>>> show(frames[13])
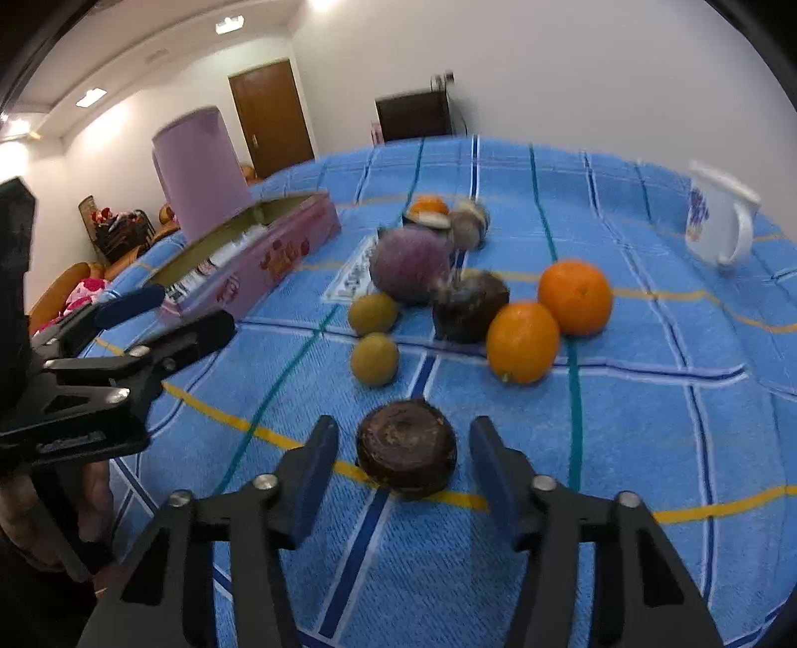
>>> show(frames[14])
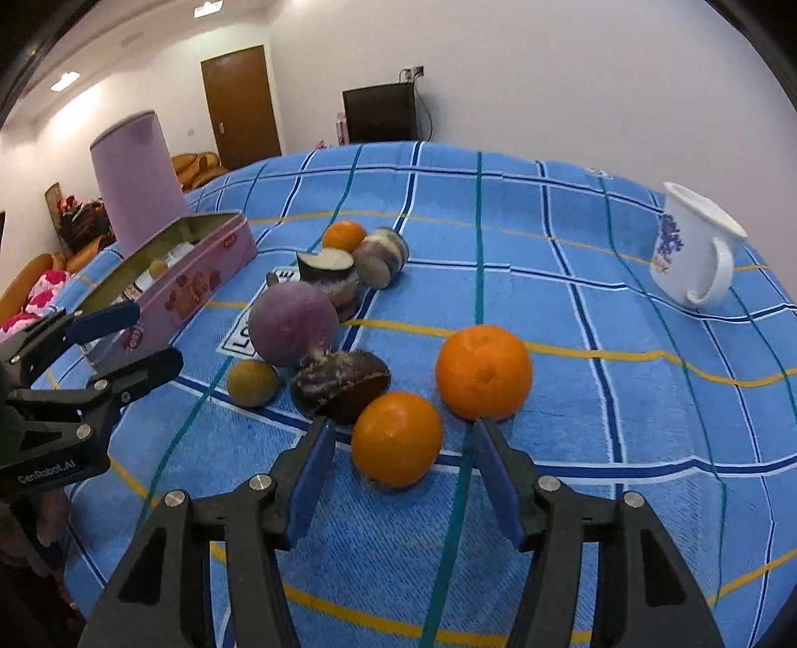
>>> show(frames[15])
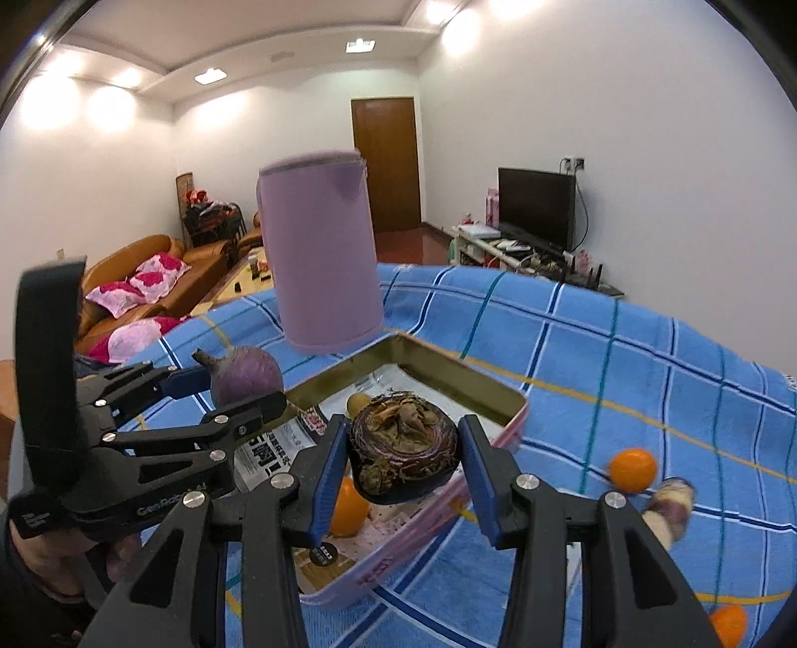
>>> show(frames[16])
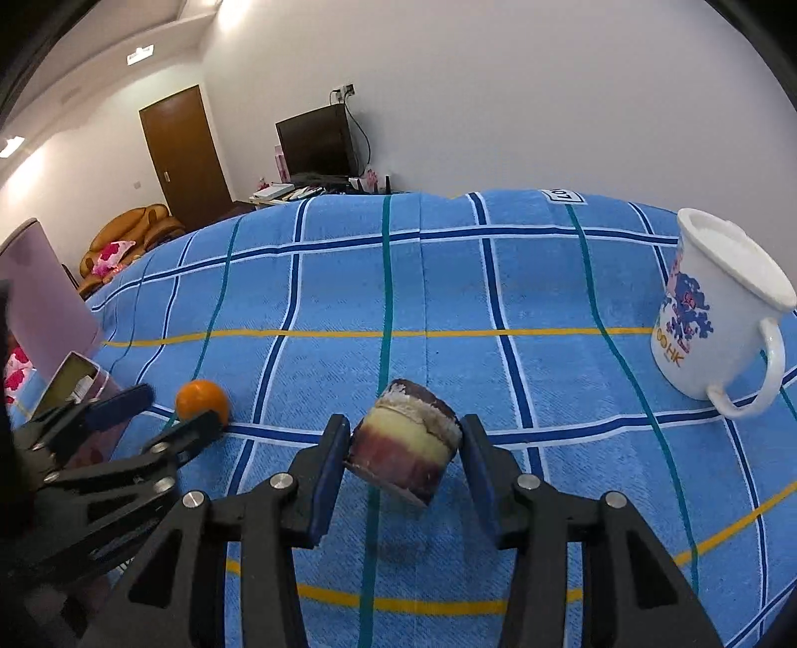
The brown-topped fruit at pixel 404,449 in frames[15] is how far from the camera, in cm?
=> about 10 centimeters
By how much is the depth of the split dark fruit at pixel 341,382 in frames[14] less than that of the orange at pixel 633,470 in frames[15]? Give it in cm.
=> 4 centimeters
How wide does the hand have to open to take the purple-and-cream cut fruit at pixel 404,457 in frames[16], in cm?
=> about 3 centimeters
